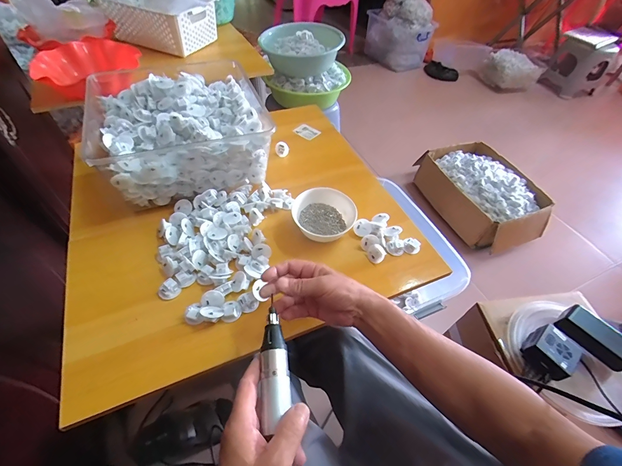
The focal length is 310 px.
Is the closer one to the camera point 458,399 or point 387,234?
point 458,399

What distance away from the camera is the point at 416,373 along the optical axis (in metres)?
0.379

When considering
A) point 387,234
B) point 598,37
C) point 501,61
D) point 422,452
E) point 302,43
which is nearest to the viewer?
point 422,452

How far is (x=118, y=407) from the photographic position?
1.258 ft

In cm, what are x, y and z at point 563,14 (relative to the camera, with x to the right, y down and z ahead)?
(143.1, -124.0, 175.1)

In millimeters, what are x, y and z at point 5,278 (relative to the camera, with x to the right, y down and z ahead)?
(-559, 83, 566)

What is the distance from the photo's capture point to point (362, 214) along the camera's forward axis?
2.170 feet

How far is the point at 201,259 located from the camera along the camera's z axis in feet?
1.659

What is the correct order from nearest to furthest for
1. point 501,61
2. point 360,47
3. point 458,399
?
point 458,399 → point 501,61 → point 360,47

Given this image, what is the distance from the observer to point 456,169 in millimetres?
1186

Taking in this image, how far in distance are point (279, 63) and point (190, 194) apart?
70.2 centimetres

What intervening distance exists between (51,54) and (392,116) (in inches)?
68.22

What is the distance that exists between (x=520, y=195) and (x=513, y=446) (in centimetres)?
102.0

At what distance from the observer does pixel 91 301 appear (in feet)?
1.503

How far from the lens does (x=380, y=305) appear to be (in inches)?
15.64

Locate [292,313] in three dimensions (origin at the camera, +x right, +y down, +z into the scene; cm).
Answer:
(-2.5, 11.1, 42.9)

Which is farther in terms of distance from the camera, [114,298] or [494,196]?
[494,196]

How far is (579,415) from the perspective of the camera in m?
0.551

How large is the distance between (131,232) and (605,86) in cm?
232.0

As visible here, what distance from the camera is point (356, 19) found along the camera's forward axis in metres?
1.974

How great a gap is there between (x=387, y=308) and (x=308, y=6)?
1895 mm

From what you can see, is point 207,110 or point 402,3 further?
point 402,3

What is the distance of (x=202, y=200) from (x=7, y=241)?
0.389 metres
